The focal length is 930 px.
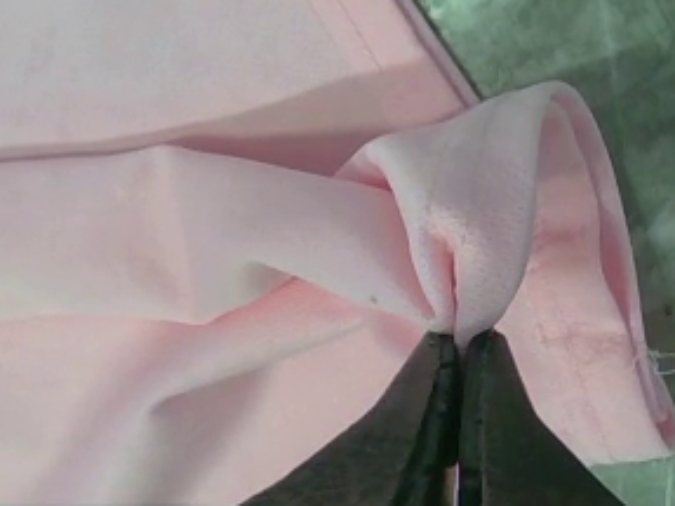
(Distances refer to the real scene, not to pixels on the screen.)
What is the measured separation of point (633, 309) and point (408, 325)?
0.052 m

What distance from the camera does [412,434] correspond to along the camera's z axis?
0.099 metres

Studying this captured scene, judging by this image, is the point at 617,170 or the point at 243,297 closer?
the point at 617,170

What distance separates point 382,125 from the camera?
0.683 feet

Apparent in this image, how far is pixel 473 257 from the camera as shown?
148 millimetres

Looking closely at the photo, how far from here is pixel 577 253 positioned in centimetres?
18.9

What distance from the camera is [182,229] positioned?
225 mm

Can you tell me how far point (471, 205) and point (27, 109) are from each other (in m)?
0.141

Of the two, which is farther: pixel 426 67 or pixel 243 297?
pixel 243 297

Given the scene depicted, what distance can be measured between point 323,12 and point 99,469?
0.483 feet

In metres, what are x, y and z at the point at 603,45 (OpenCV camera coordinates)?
(0.054, -0.042, 0.183)

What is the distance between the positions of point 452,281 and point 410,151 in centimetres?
3.0

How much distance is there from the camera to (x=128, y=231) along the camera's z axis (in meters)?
0.236

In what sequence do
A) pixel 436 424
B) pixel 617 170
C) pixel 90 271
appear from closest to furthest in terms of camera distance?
pixel 436 424
pixel 617 170
pixel 90 271

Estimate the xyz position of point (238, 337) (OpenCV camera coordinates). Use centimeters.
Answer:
(-2.3, 2.1, 23.4)

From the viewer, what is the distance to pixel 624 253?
189mm

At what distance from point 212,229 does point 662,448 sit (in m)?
0.113

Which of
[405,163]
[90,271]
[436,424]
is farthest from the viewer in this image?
[90,271]

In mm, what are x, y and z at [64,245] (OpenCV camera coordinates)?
(-67, -2, 245)

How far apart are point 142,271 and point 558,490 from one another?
170mm

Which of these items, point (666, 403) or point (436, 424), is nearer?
point (436, 424)

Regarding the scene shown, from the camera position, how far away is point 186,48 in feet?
0.729

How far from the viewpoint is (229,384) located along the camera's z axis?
24.7 cm
